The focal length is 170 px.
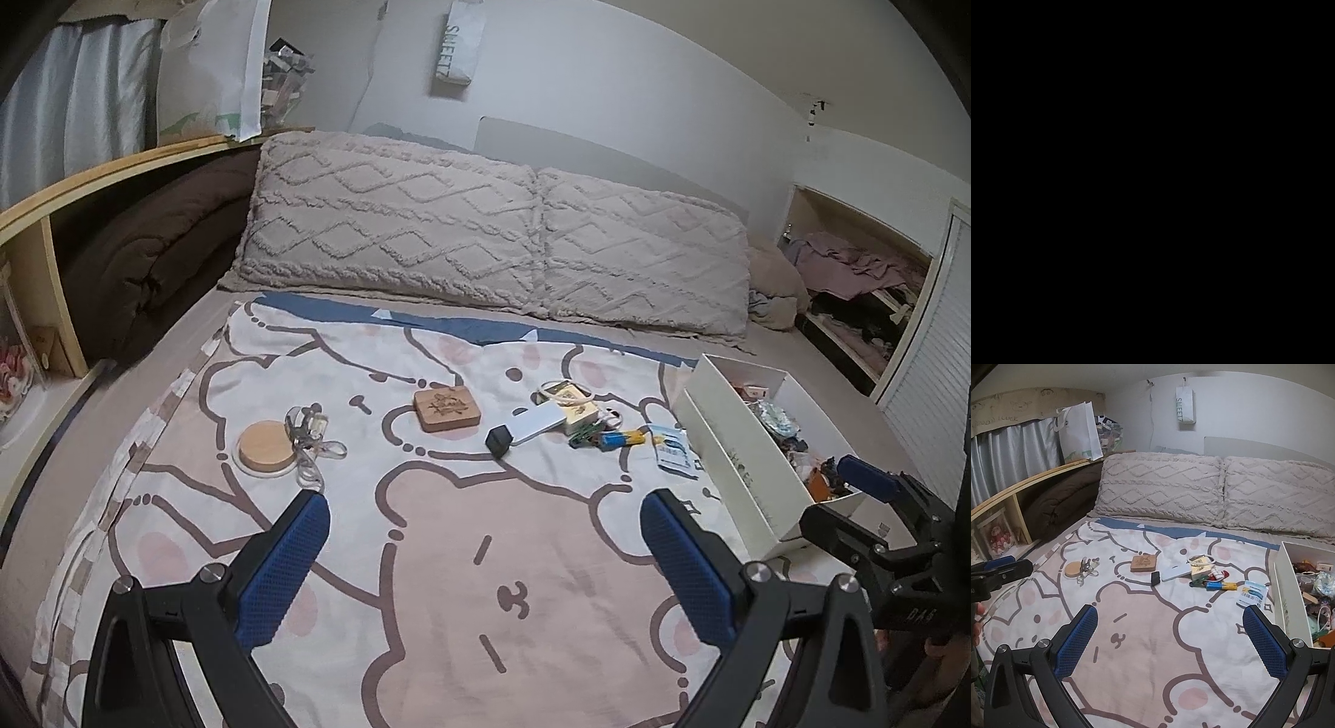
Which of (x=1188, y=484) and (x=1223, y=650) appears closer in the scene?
(x=1223, y=650)

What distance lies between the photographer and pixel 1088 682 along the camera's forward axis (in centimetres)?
22.5

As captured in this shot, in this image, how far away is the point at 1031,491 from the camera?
0.71 metres

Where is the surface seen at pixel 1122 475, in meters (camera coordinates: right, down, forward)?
(-0.162, -0.372, 0.847)

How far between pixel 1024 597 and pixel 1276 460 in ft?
3.86

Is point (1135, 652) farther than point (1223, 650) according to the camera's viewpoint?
Yes

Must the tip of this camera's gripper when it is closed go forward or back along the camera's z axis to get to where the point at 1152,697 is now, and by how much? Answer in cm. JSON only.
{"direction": "forward", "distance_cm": 7.4}

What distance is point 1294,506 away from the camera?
573mm

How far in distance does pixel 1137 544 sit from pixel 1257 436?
1090 mm

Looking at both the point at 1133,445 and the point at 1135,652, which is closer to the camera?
the point at 1135,652

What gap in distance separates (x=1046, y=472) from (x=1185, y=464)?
2.224 ft

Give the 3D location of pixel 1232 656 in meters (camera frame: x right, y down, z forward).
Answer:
(0.139, 0.201, 0.241)

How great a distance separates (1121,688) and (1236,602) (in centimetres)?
30.4

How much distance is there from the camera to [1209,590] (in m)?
0.40

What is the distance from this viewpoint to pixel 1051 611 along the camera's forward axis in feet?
1.21

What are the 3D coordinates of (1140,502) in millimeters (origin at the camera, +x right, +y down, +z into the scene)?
(-65, -211, 814)

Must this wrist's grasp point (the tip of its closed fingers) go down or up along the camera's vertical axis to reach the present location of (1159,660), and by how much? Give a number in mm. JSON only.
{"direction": "down", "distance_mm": 161}

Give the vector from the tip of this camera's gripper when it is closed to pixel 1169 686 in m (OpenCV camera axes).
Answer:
(0.005, 0.187, 0.090)

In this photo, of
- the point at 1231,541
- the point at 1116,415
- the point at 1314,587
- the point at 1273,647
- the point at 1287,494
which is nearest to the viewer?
the point at 1273,647

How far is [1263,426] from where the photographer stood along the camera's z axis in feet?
2.57

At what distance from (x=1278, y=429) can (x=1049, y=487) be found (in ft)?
4.80

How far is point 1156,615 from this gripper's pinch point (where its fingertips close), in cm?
25.3

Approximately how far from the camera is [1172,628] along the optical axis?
0.32 metres

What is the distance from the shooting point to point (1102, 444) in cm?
91.2

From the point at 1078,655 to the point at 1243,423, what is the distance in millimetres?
1349

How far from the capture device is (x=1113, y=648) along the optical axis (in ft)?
0.96

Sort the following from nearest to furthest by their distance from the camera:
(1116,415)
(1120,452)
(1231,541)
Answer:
(1231,541) < (1120,452) < (1116,415)
